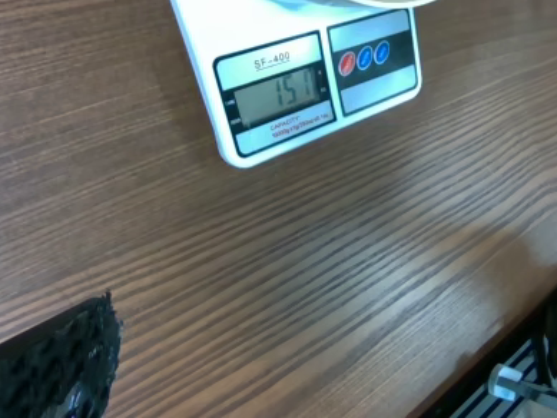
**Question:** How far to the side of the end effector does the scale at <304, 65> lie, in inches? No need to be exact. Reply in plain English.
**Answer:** The horizontal offset in the image from the tool tip to the scale at <304, 65> is 1 in to the left.

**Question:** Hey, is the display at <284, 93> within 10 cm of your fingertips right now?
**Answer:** No.

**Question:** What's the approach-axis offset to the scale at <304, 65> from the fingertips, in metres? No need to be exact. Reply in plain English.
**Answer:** The forward distance from the fingertips along the approach axis to the scale at <304, 65> is 0.19 m.

